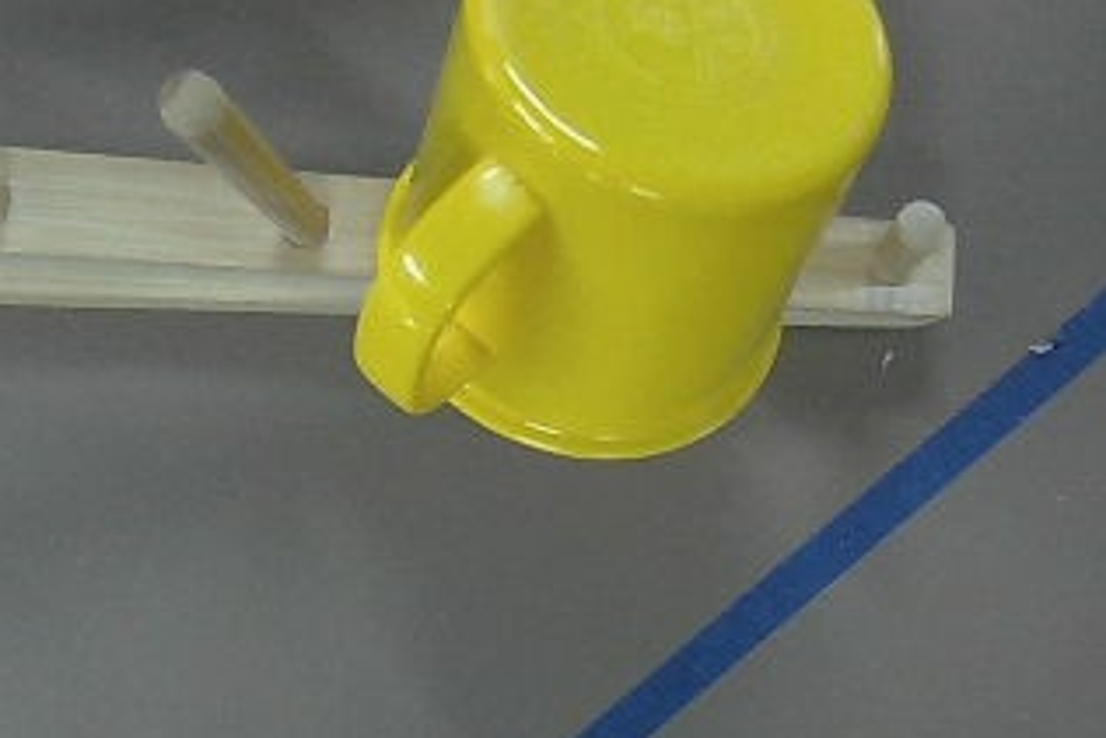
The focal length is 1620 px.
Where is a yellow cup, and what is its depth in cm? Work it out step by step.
Position in the image: (663, 92)
Edges: (435, 100), (819, 232)
Size in pixels = sqrt((819 - 435)^2 + (232 - 100)^2) = 406 px
Real size: about 6.1 cm
Depth = focal length * real size / size in pixels = 1620 * 6.1 / 406 = 24.3 cm
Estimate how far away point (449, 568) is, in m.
0.345
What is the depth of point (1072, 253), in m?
0.336
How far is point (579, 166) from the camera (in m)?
0.228
